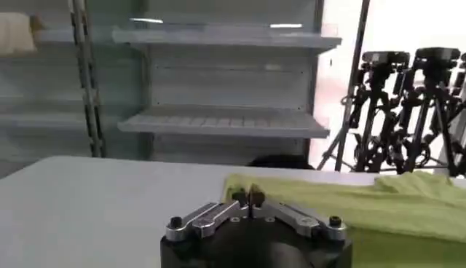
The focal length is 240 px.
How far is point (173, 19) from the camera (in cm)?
125.0
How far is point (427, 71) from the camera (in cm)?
110.6
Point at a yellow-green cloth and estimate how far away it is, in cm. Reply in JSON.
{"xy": [403, 214], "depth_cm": 35.9}
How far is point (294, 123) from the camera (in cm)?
109.3
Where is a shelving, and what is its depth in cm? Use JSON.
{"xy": [180, 119], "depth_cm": 111.1}
